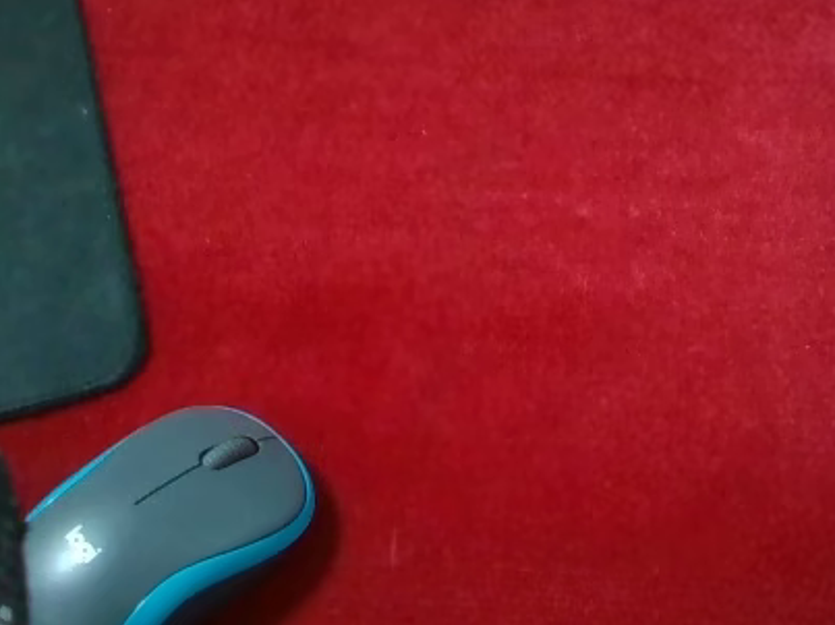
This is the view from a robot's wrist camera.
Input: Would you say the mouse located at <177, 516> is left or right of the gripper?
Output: left
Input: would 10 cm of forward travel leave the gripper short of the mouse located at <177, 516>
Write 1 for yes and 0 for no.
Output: 1
